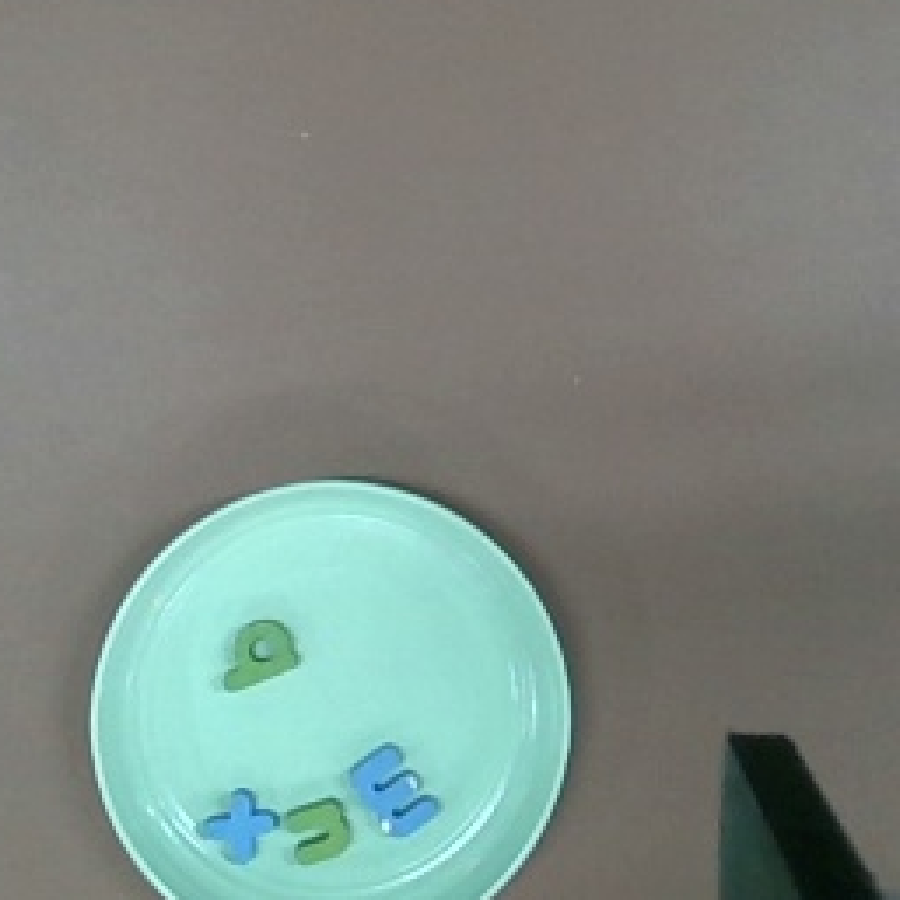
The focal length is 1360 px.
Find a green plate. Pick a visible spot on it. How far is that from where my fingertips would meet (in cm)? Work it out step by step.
Where the fingertips would meet: at (321, 811), depth ≈ 16.4 cm
Green plate: at (330, 688), depth ≈ 58.8 cm
Ahead = object depth − fingertip depth = 58.8 − 16.4 = 42.4 cm
Right of the fingertips ≈ -2.3 cm
Down from the fingertips ≈ 10.6 cm
Distance = √(ahead² + right² + down²) = √(42.4² + (-2.3)² + 10.6²) = 43.8 cm
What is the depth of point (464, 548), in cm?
58.2
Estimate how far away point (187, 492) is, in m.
0.593
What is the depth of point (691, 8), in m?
0.613
